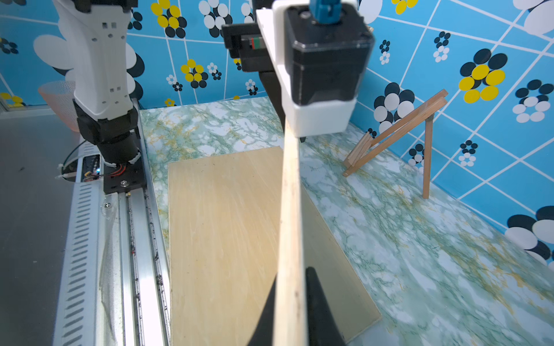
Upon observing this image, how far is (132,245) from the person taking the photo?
0.334 meters

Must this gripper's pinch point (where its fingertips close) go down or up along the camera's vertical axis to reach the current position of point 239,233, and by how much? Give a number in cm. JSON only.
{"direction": "down", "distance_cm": 6.4}

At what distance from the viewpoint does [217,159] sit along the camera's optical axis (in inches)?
19.80

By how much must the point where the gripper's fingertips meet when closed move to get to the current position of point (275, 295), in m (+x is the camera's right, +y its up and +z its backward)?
(-0.005, 0.008, 0.025)

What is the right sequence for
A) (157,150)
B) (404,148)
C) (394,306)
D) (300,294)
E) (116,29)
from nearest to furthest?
(300,294), (116,29), (394,306), (157,150), (404,148)

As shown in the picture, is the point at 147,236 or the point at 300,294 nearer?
the point at 300,294

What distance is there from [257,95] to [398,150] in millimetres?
626

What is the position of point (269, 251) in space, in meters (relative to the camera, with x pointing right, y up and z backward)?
(-0.034, -0.141, -0.356)

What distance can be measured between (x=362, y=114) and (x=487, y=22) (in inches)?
15.25

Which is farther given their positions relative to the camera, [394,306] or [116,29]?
[394,306]

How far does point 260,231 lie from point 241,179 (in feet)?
0.456

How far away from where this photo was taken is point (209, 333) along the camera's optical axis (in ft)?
0.864

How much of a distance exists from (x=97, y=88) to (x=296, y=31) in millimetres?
385

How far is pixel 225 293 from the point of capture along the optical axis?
0.298 m

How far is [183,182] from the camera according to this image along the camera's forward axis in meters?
0.428

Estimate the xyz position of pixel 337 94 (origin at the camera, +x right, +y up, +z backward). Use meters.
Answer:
(0.023, 0.032, -0.088)

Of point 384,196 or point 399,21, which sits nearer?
point 384,196

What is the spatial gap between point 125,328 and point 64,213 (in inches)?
9.49

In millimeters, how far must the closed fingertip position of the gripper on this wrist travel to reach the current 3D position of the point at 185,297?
276

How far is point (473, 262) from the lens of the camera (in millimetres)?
437

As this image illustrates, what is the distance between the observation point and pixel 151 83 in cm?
64.5

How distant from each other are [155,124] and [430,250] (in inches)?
30.61

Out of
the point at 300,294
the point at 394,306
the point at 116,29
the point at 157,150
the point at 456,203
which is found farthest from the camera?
the point at 456,203

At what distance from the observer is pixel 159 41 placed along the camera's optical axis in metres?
0.596

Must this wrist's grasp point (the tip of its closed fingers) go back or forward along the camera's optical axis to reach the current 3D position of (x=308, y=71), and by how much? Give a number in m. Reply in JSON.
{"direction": "back", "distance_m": 0.017}

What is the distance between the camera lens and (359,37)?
0.264 ft

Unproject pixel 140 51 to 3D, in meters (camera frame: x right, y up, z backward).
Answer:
(-0.448, 0.335, -0.586)
